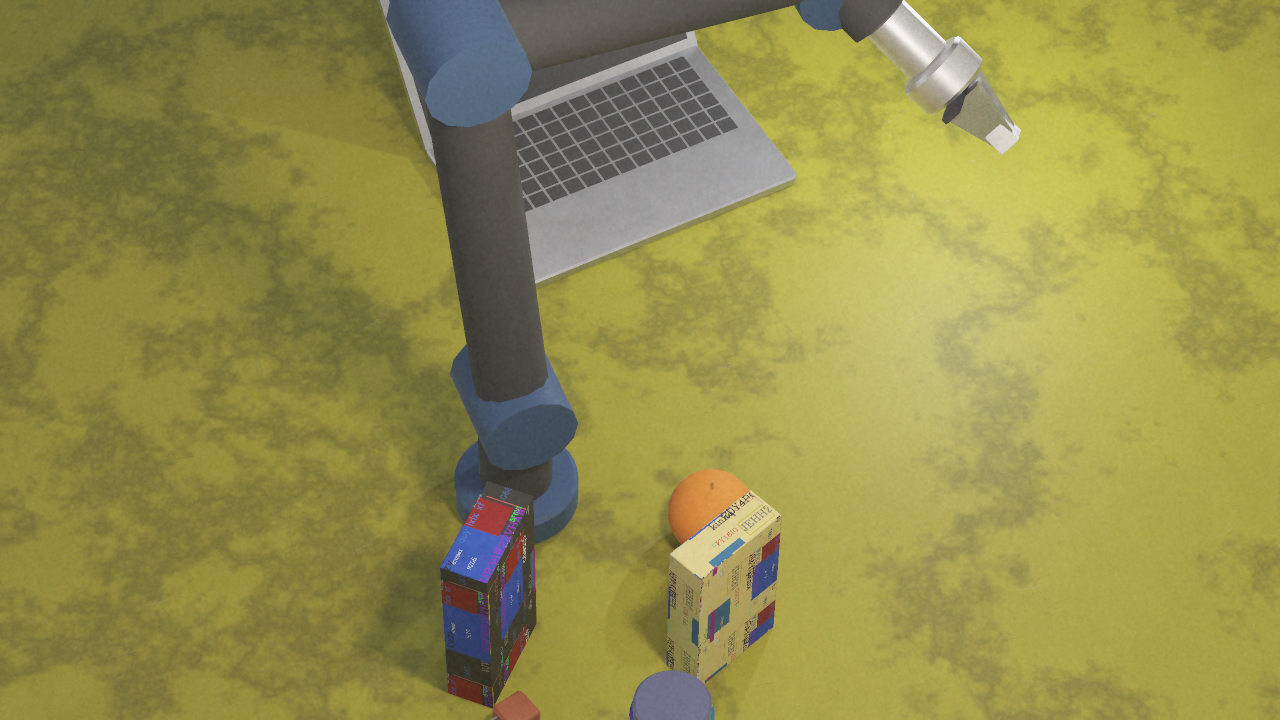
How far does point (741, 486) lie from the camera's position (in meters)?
2.834

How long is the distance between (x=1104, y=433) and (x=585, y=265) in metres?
0.516

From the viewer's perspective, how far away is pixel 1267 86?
3.236m

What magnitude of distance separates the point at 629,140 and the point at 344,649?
0.644 meters

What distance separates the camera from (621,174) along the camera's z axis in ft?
10.285

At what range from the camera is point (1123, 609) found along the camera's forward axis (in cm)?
282.9

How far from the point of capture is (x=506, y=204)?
254.5cm

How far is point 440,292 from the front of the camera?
305.3 cm

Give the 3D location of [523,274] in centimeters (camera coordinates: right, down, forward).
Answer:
(-9.5, -7.0, 262.3)

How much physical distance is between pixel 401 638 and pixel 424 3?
2.114ft

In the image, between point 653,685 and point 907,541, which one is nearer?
point 653,685

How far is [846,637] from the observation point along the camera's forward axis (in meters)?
2.807

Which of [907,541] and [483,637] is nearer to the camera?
[483,637]

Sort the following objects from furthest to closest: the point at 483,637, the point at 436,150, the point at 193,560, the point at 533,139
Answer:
1. the point at 533,139
2. the point at 193,560
3. the point at 483,637
4. the point at 436,150

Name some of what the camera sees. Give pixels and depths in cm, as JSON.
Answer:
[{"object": "box", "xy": [723, 588], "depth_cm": 268.6}]

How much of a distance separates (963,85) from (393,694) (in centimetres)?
71.4

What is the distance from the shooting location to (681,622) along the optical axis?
8.911ft

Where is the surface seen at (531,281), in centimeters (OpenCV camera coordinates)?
(-8.9, -6.5, 264.6)
